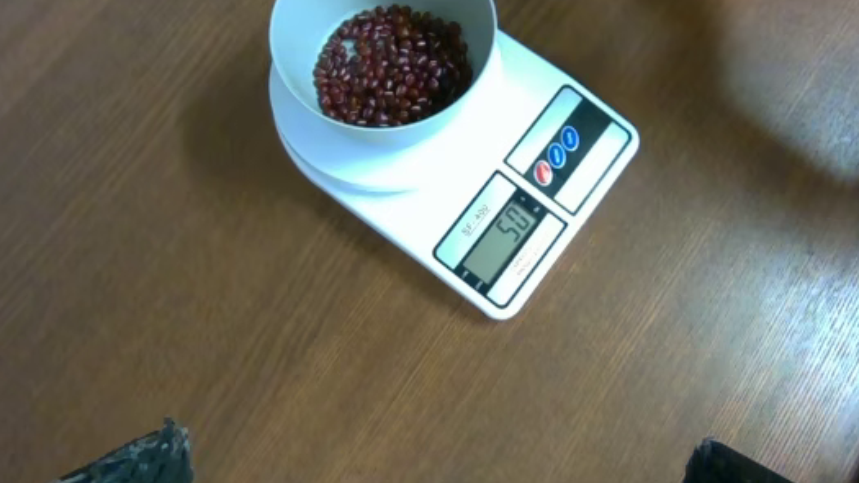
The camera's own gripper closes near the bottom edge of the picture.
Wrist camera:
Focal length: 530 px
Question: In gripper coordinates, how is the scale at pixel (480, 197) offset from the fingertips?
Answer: right: 0.8 inches, down: 1.0 inches, forward: 9.6 inches

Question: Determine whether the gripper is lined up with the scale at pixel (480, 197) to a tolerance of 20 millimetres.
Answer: no

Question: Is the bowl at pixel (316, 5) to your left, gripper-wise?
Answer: yes

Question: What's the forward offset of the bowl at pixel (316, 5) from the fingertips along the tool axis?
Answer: 10.8 inches

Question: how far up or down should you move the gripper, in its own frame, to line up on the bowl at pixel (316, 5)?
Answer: up: 3.1 inches

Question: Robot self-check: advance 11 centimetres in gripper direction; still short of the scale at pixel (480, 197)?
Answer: yes

